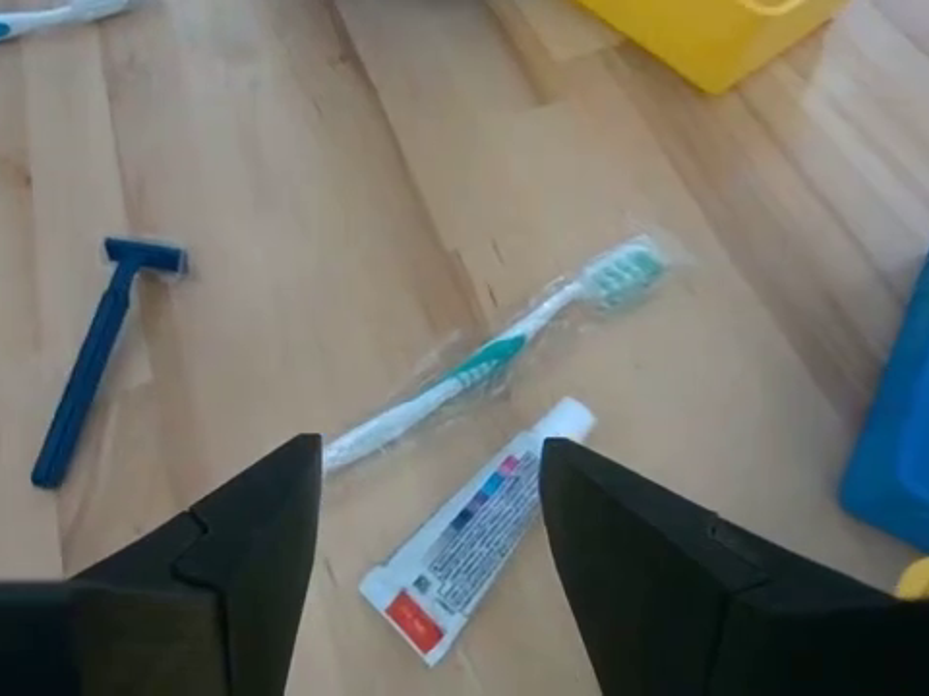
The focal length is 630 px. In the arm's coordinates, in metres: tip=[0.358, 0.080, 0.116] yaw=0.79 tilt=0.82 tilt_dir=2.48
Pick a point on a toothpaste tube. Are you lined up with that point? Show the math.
Toothpaste tube: pixel (477, 526)
Going straight down, the gripper lands at: (458, 555)
Error right in the image: about 0.006 m
Error up in the image: about 0.009 m
Image right, in the arm's axes = (cos(yaw), sin(yaw)) = (cos(0.79), sin(0.79)) = (0.704, 0.710)
Image up, in the arm's axes = (-sin(yaw), cos(yaw)) = (-0.710, 0.704)
Move = error right * image right + error up * image up = 0.006 * (0.704, 0.710) + 0.009 * (-0.710, 0.704) = (-0.002, 0.011) m
New position = tip + move = (0.358, 0.080) + (-0.002, 0.011) = (0.356, 0.091) m
Length of the move = sqrt((-0.002)^2 + 0.011^2) = 0.011 m
Lined up (within 0.02 m)? 0.011 < 0.02, so yes
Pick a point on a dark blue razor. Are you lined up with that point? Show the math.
Dark blue razor: pixel (99, 358)
Going straight down, the gripper lands at: (458, 555)
Error right in the image: about -0.146 m
Error up in the image: about 0.081 m
Image right, in the arm's axes = (cos(yaw), sin(yaw)) = (cos(0.79), sin(0.79)) = (0.704, 0.710)
Image up, in the arm's axes = (-sin(yaw), cos(yaw)) = (-0.710, 0.704)
Move = error right * image right + error up * image up = -0.146 * (0.704, 0.710) + 0.081 * (-0.710, 0.704) = (-0.160, -0.047) m
New position = tip + move = (0.358, 0.080) + (-0.160, -0.047) = (0.198, 0.033) m
Length of the move = sqrt((-0.160)^2 + (-0.047)^2) = 0.167 m
Lined up (within 0.02 m)? 0.167 >= 0.02, so no
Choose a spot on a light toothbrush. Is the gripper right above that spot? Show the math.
Light toothbrush: pixel (486, 358)
Going straight down, the gripper lands at: (458, 555)
Error right in the image: about 0.014 m
Error up in the image: about 0.074 m
Image right, in the arm's axes = (cos(yaw), sin(yaw)) = (cos(0.79), sin(0.79)) = (0.704, 0.710)
Image up, in the arm's axes = (-sin(yaw), cos(yaw)) = (-0.710, 0.704)
Move = error right * image right + error up * image up = 0.014 * (0.704, 0.710) + 0.074 * (-0.710, 0.704) = (-0.043, 0.062) m
New position = tip + move = (0.358, 0.080) + (-0.043, 0.062) = (0.315, 0.142) m
Length of the move = sqrt((-0.043)^2 + 0.062^2) = 0.075 m
Lined up (within 0.02 m)? 0.075 >= 0.02, so no
